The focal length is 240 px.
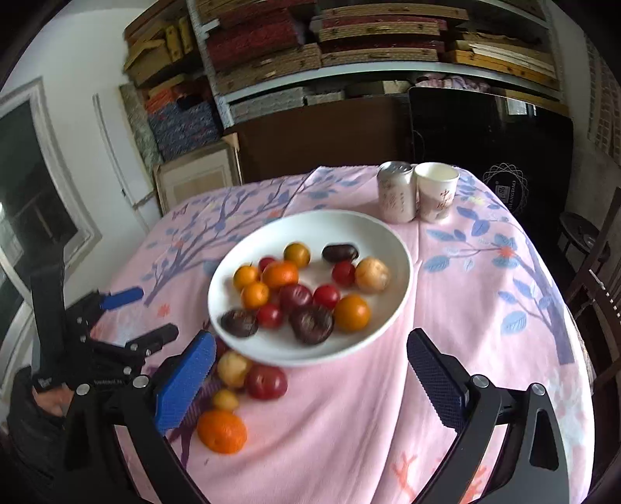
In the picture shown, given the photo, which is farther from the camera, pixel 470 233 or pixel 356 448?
pixel 470 233

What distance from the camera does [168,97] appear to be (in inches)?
39.98

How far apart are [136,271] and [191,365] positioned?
0.501 metres

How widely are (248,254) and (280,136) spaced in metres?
0.929

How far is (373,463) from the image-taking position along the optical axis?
14.0cm

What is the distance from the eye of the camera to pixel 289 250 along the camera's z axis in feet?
1.014

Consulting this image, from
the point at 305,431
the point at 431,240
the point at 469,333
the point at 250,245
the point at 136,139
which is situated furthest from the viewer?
the point at 136,139

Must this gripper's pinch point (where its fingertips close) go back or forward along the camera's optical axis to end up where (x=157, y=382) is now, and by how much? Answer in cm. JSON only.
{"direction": "back", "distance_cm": 6.4}

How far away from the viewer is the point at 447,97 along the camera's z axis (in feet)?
2.245

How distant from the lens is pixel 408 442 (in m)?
0.146

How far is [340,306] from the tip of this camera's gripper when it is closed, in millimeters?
101

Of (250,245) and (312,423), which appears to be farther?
(250,245)

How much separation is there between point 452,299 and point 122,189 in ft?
5.358

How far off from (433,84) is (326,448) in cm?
128.0

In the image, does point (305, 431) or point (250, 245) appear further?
point (250, 245)

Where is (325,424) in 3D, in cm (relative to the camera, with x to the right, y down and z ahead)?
(1.2, 14.3, 17.9)

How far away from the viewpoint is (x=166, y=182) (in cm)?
124.3

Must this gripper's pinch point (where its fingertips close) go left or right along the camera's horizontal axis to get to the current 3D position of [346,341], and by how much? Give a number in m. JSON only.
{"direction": "right", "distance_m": 0.033}

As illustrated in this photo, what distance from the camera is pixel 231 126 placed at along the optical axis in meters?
1.056

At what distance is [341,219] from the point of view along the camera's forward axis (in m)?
0.362

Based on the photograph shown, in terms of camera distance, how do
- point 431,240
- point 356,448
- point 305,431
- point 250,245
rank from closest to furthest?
point 356,448 → point 305,431 → point 431,240 → point 250,245

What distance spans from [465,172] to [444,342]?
0.443 metres

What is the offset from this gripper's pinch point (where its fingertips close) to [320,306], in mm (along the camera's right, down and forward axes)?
(7, 6, 107)

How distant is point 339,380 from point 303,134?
1099 millimetres

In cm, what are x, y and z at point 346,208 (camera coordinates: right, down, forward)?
(6.4, -10.4, 43.1)

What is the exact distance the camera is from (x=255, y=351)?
22.8cm

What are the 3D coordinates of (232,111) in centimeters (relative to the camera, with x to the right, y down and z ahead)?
(-42.7, -81.6, 103.7)
